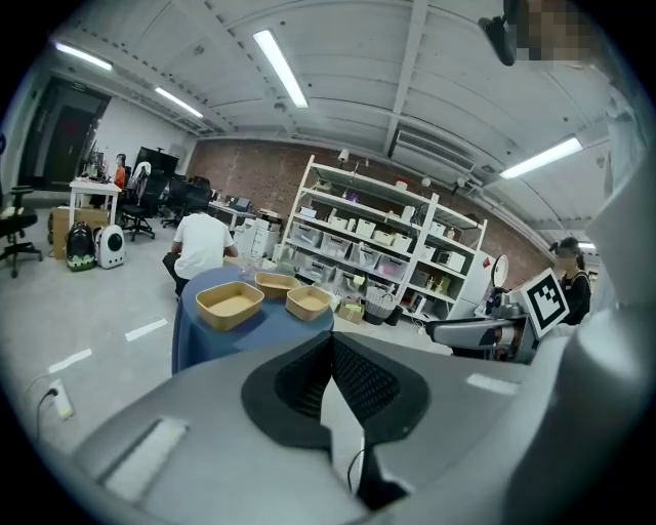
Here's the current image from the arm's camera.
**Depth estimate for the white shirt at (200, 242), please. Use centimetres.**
95.6 centimetres

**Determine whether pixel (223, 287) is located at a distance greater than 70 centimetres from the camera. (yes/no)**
no

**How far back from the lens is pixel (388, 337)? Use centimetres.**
169.9 centimetres

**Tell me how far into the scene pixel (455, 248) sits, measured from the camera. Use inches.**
84.1 inches

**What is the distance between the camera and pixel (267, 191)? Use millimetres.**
2981 millimetres

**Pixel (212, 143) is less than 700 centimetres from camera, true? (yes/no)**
yes

